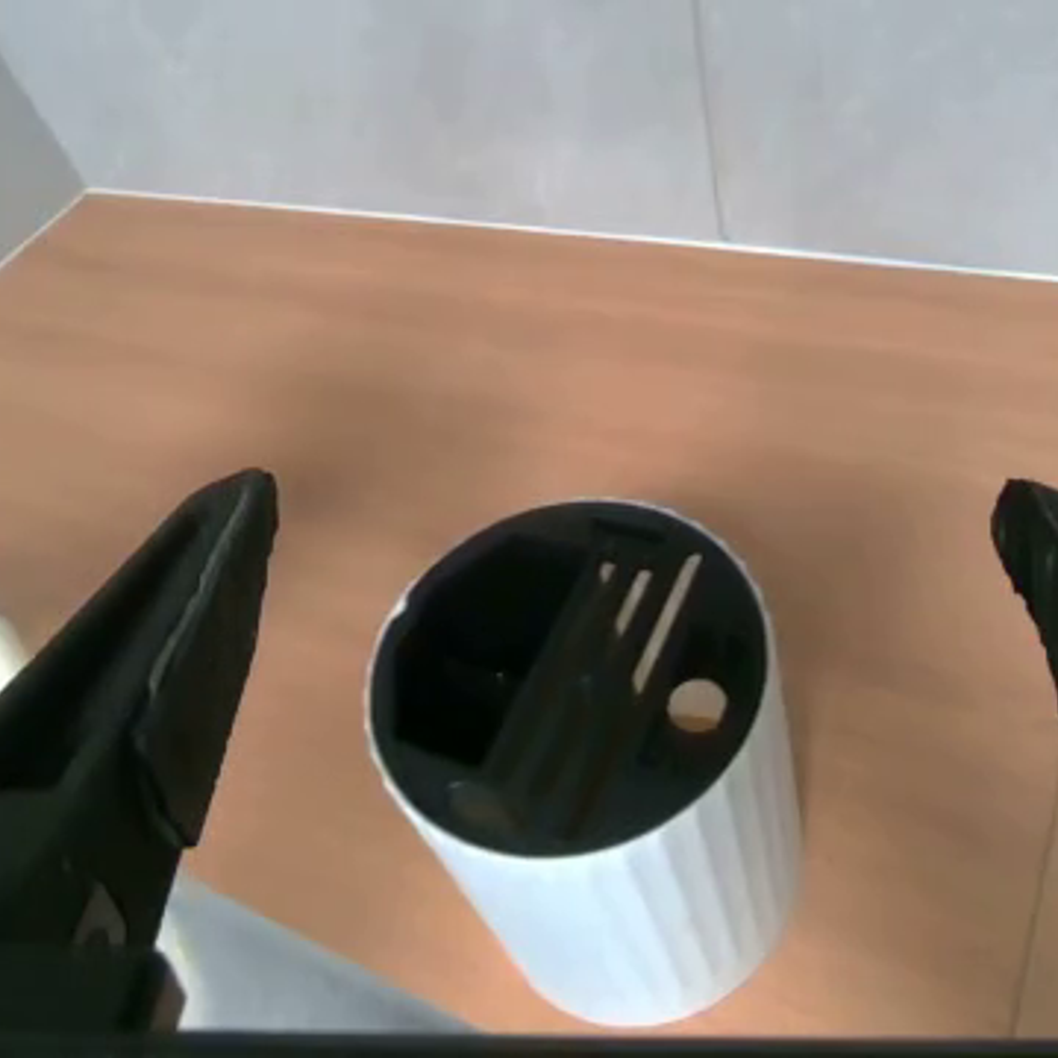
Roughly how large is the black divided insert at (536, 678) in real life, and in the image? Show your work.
True span ≈ 14.1 cm
Edge pixels: (371, 678), (765, 678)
Span in the image = 765 - 371 = 394 px
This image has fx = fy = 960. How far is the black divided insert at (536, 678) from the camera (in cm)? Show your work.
Depth = focal length × true span / span in the image = 960 × 14.1 / 394 = 34.4 cm
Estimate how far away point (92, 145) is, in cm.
107.7
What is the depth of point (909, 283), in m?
0.740
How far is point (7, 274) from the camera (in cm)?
108.8
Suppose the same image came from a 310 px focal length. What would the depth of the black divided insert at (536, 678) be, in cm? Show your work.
Depth = focal length × true span / span in the image = 310 × 14.1 / 394 = 11.1 cm
